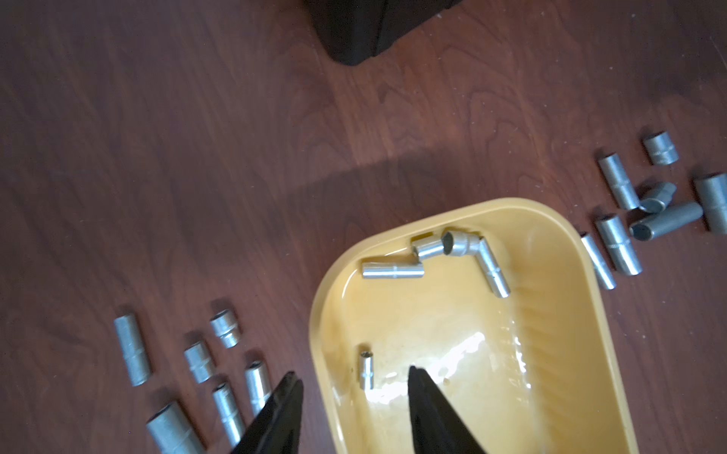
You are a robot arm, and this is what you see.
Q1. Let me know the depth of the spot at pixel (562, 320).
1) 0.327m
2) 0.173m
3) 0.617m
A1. 2

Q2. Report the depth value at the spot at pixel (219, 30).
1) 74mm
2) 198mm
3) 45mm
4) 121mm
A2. 2

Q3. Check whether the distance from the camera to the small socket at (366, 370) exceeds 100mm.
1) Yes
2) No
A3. 1

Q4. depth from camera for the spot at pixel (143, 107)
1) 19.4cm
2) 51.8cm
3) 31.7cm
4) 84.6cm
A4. 1

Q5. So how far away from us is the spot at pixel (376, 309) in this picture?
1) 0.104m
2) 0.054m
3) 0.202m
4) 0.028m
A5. 3

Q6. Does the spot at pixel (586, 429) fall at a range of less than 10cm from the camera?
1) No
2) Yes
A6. 1

